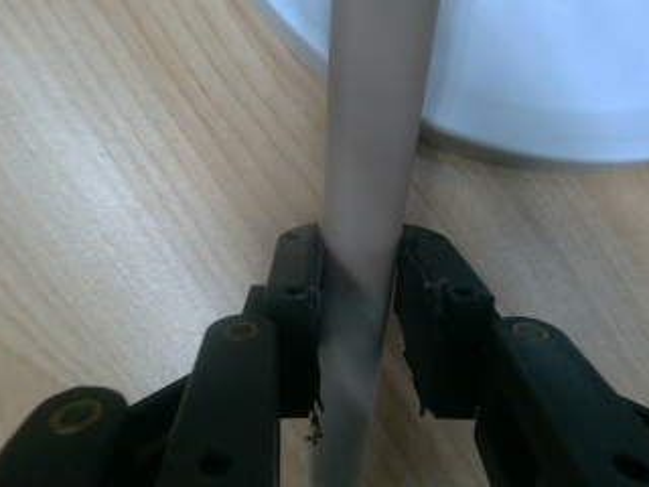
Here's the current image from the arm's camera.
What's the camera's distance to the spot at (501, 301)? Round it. roughly 12 centimetres
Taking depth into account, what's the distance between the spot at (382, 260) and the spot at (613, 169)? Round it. roughly 8 centimetres
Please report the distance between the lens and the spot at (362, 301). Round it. roughly 9 centimetres
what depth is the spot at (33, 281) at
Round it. roughly 11 centimetres
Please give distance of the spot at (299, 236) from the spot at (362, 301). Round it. roughly 2 centimetres
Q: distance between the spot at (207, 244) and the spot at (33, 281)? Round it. roughly 5 centimetres
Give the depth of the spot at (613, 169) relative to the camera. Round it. roughly 12 centimetres
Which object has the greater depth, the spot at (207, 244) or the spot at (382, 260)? the spot at (207, 244)
